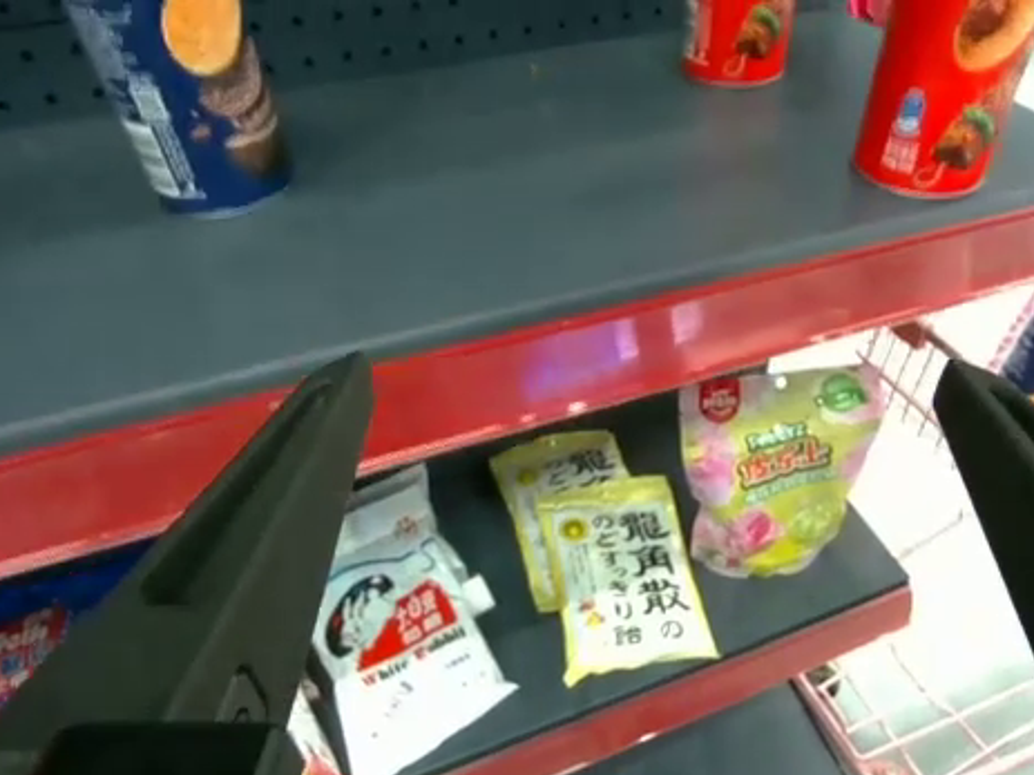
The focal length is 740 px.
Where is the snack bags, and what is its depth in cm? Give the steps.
Pixel: (617, 548)
Opposite edges: (561, 588), (686, 565)
Apparent span = √((686 - 561)² + (588 - 565)²) = 127 px
True span ≈ 11.6 cm
Depth = focal length × true span / apparent span = 740 × 11.6 / 127 = 67.6 cm
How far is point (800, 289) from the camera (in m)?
0.330
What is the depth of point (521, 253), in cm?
32.8
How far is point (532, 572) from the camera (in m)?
0.677
